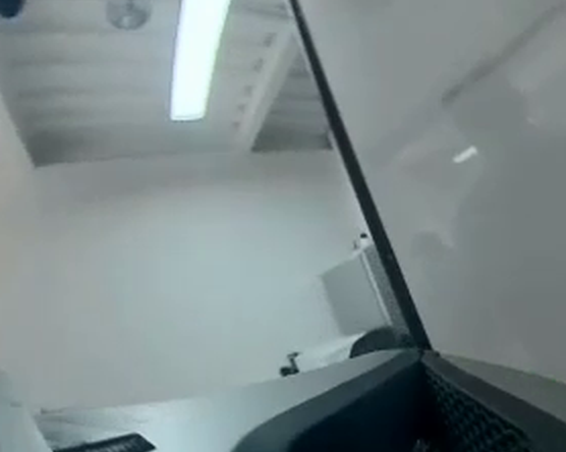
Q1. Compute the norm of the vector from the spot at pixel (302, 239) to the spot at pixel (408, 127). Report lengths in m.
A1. The distance from the spot at pixel (302, 239) to the spot at pixel (408, 127) is 2.628 metres.

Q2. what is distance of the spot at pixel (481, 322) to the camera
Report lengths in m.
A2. The spot at pixel (481, 322) appears at a camera distance of 0.221 metres.

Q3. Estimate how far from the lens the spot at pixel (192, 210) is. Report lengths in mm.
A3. The spot at pixel (192, 210) sits 2747 millimetres from the camera.

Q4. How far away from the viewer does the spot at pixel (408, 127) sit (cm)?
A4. Relative to the camera, the spot at pixel (408, 127) sits at a depth of 26.2 centimetres.

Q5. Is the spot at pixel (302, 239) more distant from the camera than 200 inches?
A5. No

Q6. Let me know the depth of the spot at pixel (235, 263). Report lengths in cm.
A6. Measured from the camera, the spot at pixel (235, 263) is 267.9 centimetres away.

